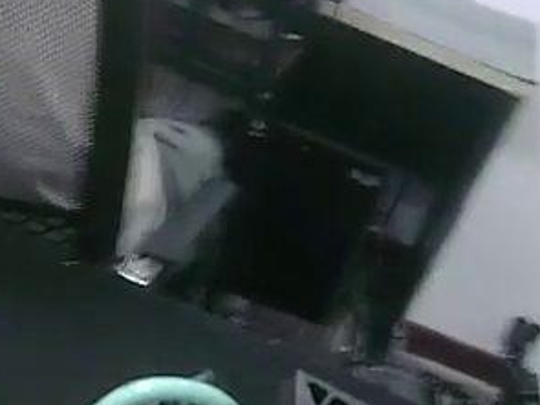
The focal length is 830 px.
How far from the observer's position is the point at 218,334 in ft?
1.65

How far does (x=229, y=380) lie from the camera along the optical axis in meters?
0.47

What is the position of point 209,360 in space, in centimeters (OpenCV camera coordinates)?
(-3.5, 9.1, 47.8)

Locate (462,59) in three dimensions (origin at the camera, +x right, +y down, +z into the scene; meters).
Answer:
(0.320, -0.237, 1.388)

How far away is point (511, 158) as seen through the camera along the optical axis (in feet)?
5.52

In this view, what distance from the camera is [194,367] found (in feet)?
1.53

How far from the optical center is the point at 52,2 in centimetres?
57.9

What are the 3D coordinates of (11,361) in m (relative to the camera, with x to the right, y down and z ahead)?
(-0.132, 0.082, 0.435)

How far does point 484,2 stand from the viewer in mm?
1604

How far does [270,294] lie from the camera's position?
64.00 inches

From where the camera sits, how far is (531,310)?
5.462 feet

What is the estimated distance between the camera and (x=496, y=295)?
5.596 ft
